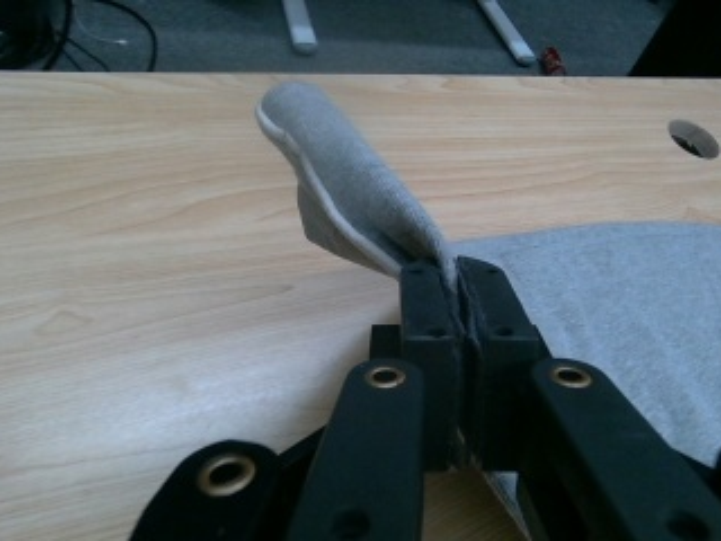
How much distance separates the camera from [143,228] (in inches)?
10.46

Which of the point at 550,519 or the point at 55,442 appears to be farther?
the point at 55,442

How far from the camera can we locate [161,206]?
27.6 centimetres

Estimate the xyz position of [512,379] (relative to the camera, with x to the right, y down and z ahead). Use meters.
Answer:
(0.025, 0.018, 0.079)

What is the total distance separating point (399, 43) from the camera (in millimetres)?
1546

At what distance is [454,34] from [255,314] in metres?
1.662

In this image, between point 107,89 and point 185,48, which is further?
point 185,48

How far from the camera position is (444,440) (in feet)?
0.262

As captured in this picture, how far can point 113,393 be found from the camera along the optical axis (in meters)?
0.218

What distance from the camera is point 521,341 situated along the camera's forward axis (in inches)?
3.08

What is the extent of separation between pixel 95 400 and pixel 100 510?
45 mm

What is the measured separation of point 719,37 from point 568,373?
1.433 meters

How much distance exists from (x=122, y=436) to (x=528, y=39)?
6.260ft

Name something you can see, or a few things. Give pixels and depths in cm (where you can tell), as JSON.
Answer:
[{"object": "cloth", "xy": [699, 305]}, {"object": "worktop", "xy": [111, 226], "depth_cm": 26.4}]

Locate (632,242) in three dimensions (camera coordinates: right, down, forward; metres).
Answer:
(0.175, -0.018, 0.301)

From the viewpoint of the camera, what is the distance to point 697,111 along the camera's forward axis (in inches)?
17.13

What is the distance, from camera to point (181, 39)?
137.1cm

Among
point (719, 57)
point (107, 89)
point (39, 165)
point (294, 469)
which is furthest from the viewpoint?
point (719, 57)
